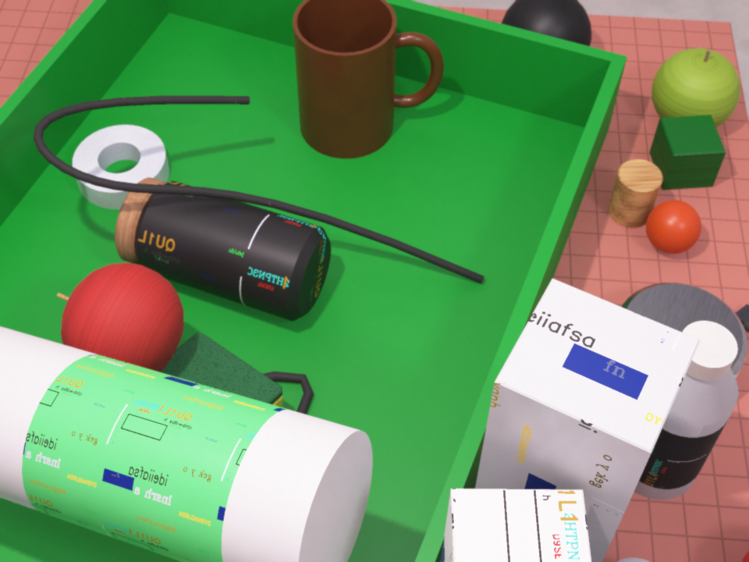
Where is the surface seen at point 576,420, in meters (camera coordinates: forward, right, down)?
(0.457, 0.086, 0.059)

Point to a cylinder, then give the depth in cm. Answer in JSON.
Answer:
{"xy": [634, 193], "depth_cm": 76.7}

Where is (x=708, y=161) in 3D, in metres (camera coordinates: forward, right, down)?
(0.796, 0.247, -0.089)

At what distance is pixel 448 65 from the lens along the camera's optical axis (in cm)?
86.0

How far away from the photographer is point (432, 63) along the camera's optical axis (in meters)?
0.801

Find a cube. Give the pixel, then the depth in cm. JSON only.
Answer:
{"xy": [687, 151], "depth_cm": 78.9}

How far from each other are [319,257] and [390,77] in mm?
162

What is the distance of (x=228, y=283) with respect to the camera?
0.708 metres

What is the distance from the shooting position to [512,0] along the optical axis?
2007 mm

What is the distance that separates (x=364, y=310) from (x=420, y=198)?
111mm

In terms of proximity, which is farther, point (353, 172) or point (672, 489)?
point (353, 172)

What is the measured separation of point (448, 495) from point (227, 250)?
225mm

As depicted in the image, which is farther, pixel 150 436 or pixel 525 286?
pixel 525 286

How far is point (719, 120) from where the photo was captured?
0.825 m

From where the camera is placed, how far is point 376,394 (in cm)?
70.7

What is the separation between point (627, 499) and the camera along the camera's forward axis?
0.483 meters

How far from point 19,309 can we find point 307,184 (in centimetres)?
22.7

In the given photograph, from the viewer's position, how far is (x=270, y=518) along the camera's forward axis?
0.494 m

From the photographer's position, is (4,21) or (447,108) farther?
(4,21)
